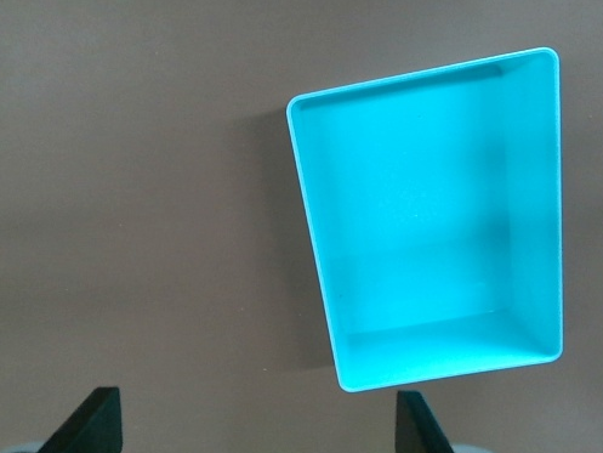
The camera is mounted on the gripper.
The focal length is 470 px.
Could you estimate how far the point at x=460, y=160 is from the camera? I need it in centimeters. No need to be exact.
53 centimeters.

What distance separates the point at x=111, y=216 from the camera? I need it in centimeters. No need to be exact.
It's roughly 56 centimeters from the lens.

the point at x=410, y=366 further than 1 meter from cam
No

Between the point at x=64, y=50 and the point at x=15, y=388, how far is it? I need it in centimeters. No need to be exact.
About 46 centimeters apart.

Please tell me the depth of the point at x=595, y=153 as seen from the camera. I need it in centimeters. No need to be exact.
The point at x=595, y=153 sits about 53 centimeters away.

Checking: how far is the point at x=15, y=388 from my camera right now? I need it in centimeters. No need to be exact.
It's roughly 63 centimeters from the lens.

